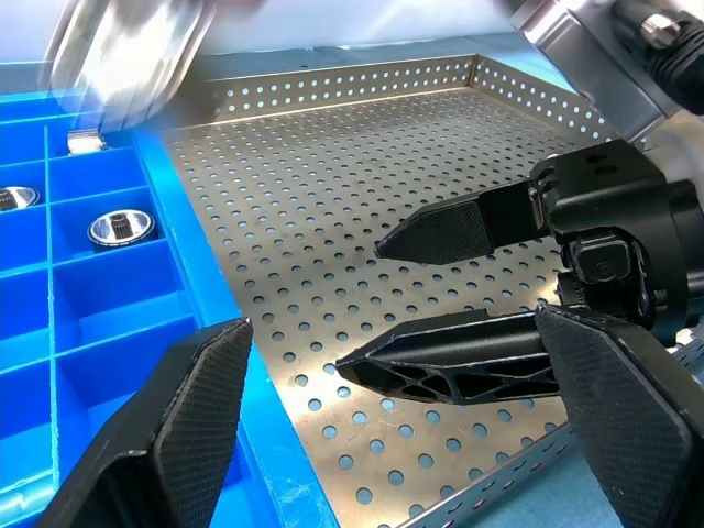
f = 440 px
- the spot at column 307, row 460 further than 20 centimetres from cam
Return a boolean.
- false
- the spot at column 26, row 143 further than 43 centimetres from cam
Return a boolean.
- false
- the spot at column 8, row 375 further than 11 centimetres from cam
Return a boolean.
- true
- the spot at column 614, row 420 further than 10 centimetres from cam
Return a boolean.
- false
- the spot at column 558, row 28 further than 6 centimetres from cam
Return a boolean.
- true
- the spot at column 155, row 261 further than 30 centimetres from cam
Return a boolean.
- false
